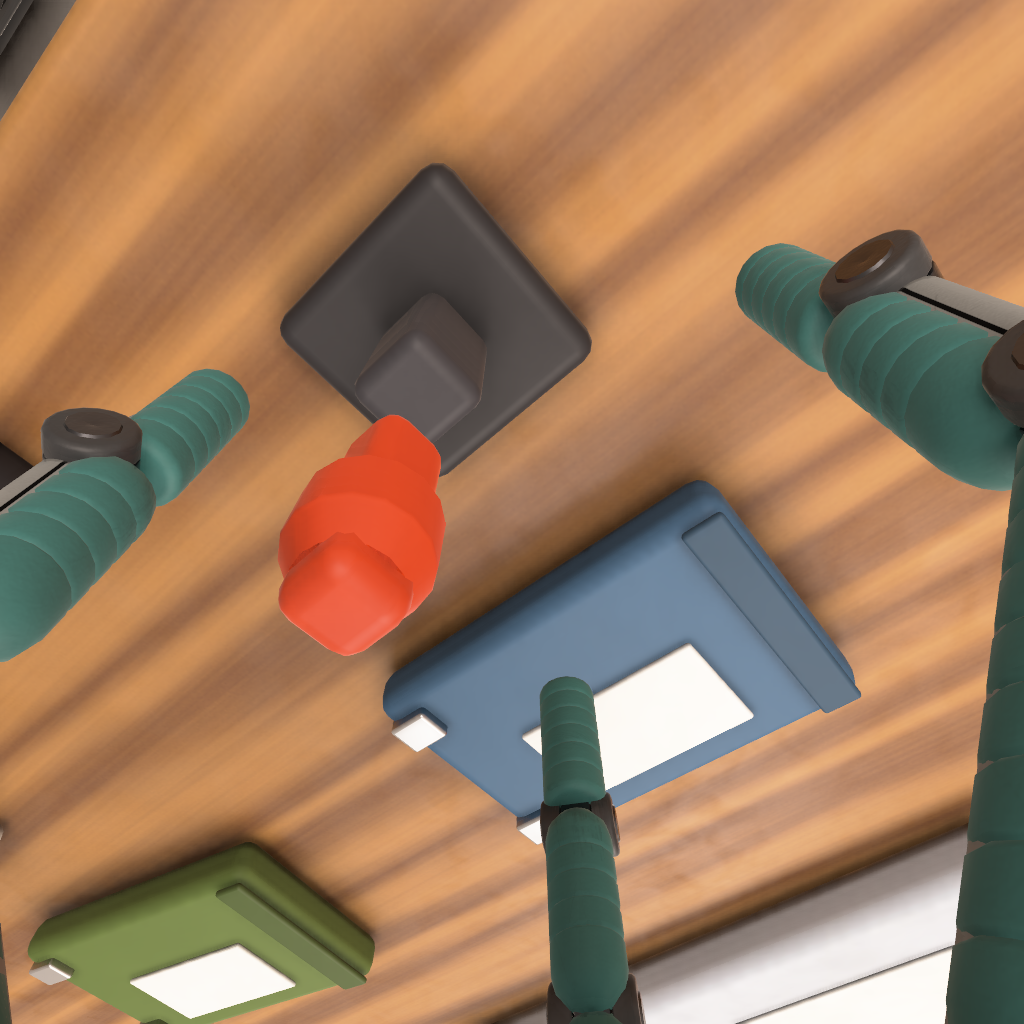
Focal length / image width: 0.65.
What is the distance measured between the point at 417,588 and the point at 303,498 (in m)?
0.03

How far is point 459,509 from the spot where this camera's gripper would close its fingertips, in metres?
0.12

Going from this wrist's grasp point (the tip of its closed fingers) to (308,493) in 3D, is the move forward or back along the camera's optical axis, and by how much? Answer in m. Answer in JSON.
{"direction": "back", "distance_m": 0.050}

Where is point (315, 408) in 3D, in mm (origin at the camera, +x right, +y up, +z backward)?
(-75, 40, -260)

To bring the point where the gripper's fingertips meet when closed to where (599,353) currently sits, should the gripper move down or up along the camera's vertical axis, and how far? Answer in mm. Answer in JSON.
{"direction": "up", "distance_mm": 51}

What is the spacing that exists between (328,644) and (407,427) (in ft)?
0.18

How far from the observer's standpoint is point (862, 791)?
0.37m

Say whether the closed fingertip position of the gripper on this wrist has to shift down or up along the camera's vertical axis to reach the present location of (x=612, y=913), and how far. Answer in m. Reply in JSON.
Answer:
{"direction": "down", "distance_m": 0.091}

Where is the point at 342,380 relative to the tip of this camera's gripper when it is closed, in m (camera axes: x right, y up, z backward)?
(-0.060, 0.039, -0.068)

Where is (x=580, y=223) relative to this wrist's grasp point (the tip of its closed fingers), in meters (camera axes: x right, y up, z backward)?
(0.022, 0.089, -0.059)

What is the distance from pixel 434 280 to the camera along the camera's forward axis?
8.57 inches

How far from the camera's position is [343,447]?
268 millimetres

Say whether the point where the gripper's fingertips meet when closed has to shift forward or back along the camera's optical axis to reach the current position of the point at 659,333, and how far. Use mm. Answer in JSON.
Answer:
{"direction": "forward", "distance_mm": 77}

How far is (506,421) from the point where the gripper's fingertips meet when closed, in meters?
0.08

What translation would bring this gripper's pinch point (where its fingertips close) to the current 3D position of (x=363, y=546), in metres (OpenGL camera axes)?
(-0.024, -0.012, 0.061)

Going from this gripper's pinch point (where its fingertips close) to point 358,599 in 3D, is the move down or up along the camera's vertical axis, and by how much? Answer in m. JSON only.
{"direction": "down", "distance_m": 0.020}

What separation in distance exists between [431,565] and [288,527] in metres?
0.03

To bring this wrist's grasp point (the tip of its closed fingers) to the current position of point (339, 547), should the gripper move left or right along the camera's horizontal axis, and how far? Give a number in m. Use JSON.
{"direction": "left", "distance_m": 0.027}

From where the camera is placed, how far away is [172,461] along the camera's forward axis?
12.3 centimetres

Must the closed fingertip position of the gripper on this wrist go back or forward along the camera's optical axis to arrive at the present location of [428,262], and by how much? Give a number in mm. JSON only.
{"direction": "forward", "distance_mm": 48}
